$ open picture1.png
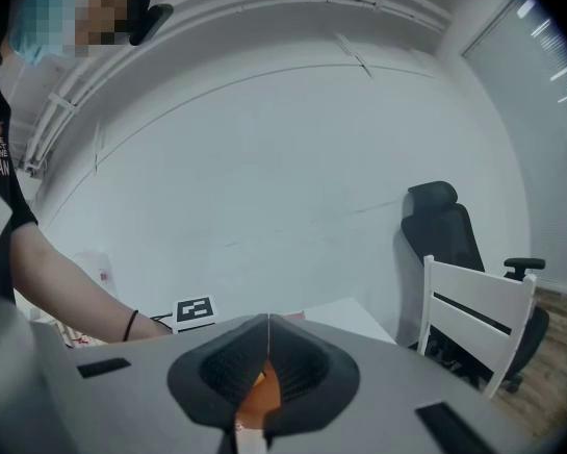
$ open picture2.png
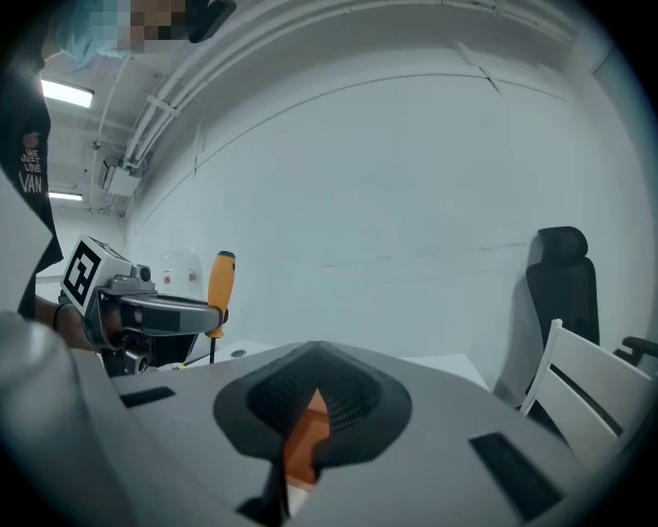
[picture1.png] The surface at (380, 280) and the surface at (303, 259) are 458 millimeters apart.
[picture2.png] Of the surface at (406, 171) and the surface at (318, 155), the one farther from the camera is the surface at (318, 155).
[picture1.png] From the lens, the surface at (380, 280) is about 778 millimeters away.
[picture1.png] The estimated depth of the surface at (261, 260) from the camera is 797 millimeters.
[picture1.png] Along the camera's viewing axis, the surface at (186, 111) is 843 millimeters out.
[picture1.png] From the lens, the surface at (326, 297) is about 782 millimeters away.
